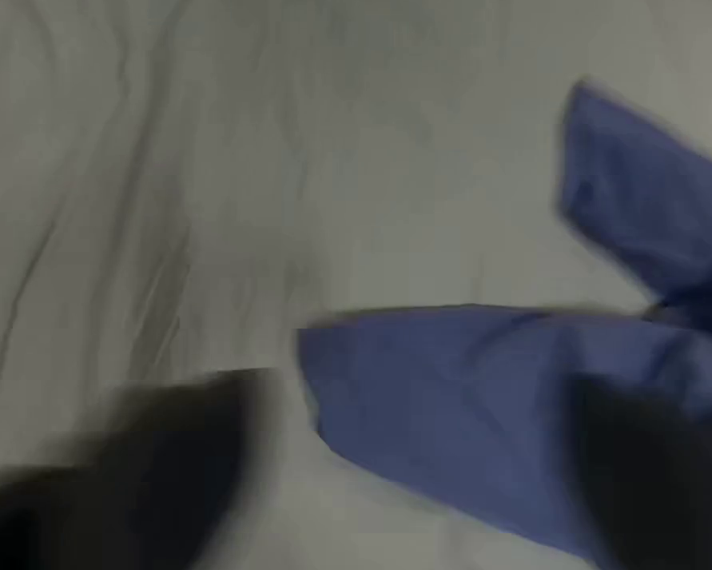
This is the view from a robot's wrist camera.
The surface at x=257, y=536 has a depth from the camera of 0.18 meters.
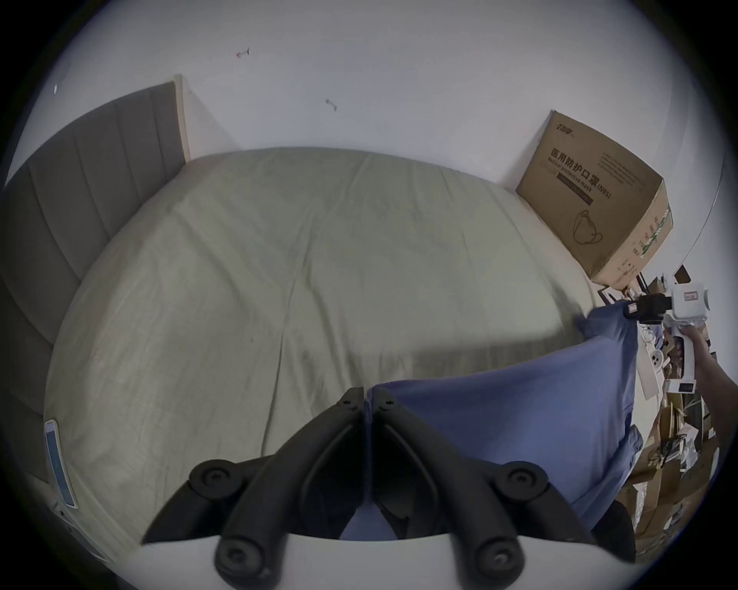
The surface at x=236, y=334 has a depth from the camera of 0.22 meters.
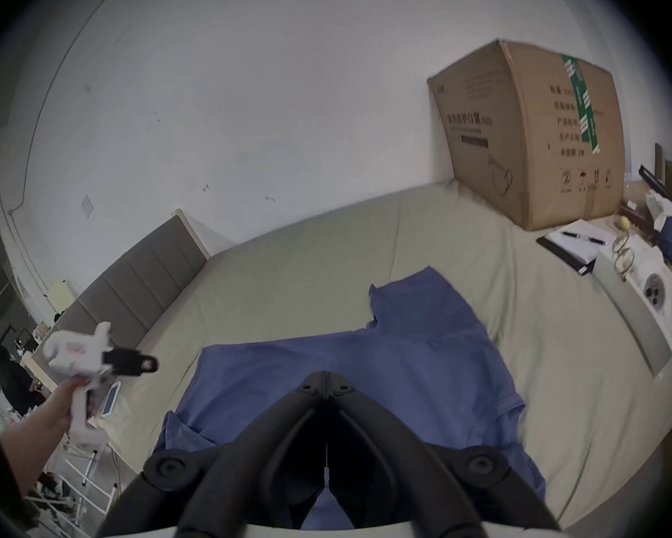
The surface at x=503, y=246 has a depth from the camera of 0.45 meters.
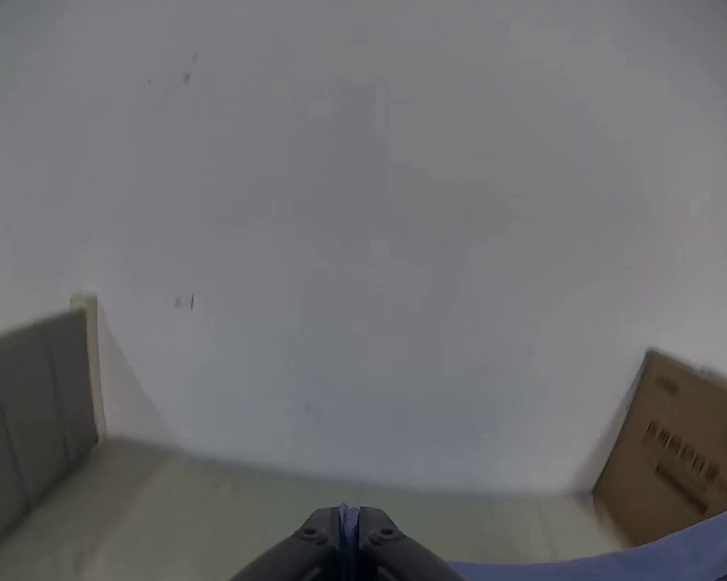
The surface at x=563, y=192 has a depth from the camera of 0.76 meters.
